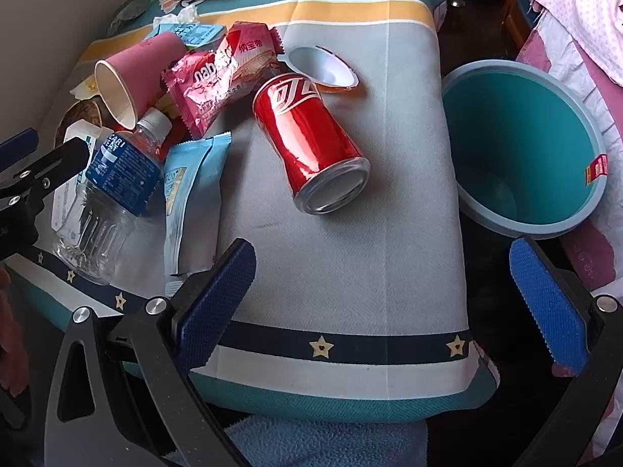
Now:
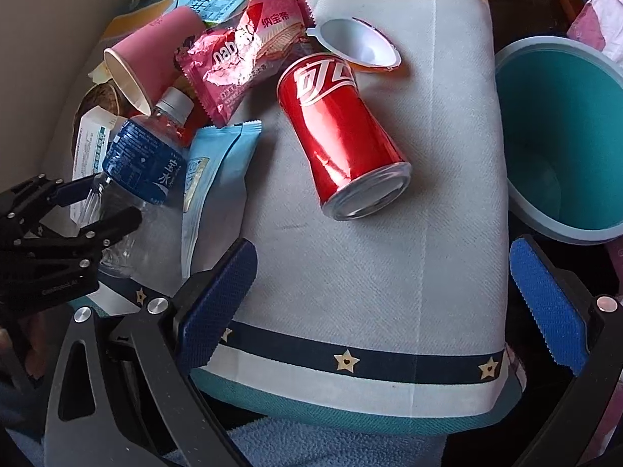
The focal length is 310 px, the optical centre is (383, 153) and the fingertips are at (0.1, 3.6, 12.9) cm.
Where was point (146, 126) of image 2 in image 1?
[129, 140]
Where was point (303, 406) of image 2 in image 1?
[282, 397]
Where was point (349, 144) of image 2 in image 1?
[316, 143]
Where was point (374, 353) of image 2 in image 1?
[347, 338]
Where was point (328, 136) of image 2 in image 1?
[298, 139]
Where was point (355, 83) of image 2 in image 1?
[321, 97]
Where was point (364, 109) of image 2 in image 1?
[328, 115]
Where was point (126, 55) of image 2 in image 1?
[119, 68]
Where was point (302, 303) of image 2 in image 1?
[277, 294]
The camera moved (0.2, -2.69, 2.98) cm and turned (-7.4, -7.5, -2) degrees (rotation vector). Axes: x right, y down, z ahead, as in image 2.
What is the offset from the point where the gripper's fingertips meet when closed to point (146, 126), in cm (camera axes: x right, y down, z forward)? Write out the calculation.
In image 1: (129, 140)
Lens distortion: too large to triangulate
Depth ≈ 18.5 cm
Right of the camera ≈ -18.0 cm
Down from the camera ≈ -2.0 cm
Offset = (right, down, depth) - fingertips = (-18.0, -2.0, 18.5) - (0.1, 3.6, 12.9) = (-18.1, -5.6, 5.6) cm
Would closing now pinch that exact spot? no
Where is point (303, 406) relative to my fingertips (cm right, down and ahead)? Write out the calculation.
In image 1: (282, 397)
Lens distortion: too large to triangulate
Depth ≈ 14.6 cm
Right of the camera ≈ -5.2 cm
Down from the camera ≈ 16.5 cm
Offset = (right, down, depth) - fingertips = (-5.2, 16.5, 14.6) - (0.1, 3.6, 12.9) = (-5.3, 12.9, 1.7) cm
Would closing now pinch that exact spot? no
